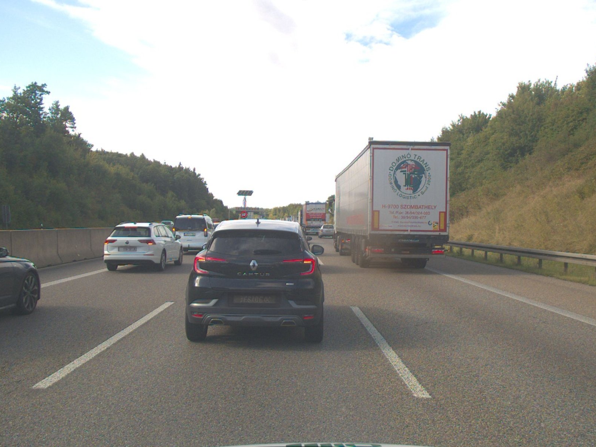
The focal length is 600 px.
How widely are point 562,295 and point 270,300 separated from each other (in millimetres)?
8830

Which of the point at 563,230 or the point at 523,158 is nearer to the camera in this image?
the point at 563,230

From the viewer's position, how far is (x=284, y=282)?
727 centimetres

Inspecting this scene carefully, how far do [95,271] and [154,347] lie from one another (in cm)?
1191

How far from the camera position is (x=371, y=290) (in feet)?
46.5

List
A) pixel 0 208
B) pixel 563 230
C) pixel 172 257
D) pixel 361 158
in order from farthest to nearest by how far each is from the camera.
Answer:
1. pixel 0 208
2. pixel 563 230
3. pixel 361 158
4. pixel 172 257

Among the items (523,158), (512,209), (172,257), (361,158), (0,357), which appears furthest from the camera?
(523,158)

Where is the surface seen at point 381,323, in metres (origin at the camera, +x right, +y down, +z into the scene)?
(1.31, 1.49, 9.42)

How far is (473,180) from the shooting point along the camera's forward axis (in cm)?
6039

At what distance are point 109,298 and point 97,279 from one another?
13.3ft

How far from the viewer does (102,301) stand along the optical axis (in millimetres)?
11658

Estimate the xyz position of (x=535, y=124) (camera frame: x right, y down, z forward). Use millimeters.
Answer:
(22318, -8802, 56294)

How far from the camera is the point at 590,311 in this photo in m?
11.0

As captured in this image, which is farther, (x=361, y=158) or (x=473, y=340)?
(x=361, y=158)

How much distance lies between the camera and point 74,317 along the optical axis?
9735 millimetres

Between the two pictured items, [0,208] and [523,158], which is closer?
[523,158]

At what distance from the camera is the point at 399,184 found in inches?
739

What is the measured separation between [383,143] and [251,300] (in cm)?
1232

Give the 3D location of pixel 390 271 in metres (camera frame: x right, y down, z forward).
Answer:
(3.02, 1.49, 19.62)

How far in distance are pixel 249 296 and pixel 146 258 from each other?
1134cm

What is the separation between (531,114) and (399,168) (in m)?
42.6

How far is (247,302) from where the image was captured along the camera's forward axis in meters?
7.24

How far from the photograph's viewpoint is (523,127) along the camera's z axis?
183 ft
